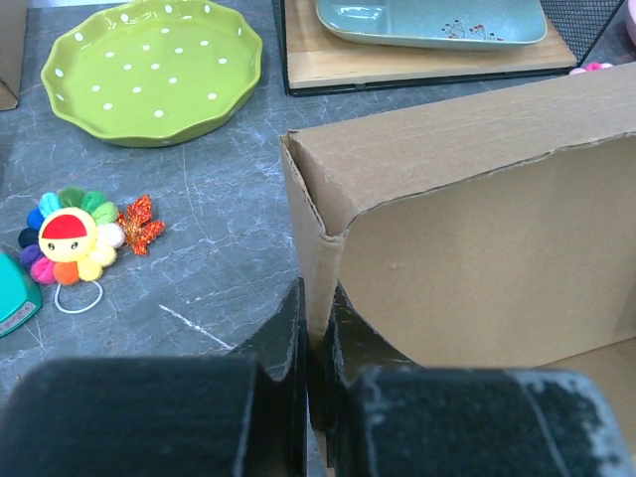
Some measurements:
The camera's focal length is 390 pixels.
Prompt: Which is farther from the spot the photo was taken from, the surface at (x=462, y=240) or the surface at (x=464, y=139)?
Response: surface at (x=462, y=240)

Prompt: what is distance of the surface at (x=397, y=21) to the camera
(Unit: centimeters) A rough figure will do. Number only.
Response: 38

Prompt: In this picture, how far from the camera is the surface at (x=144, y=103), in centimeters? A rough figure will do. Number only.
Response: 34

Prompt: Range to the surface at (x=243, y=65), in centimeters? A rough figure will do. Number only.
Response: 37

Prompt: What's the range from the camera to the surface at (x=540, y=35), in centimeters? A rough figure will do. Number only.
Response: 35

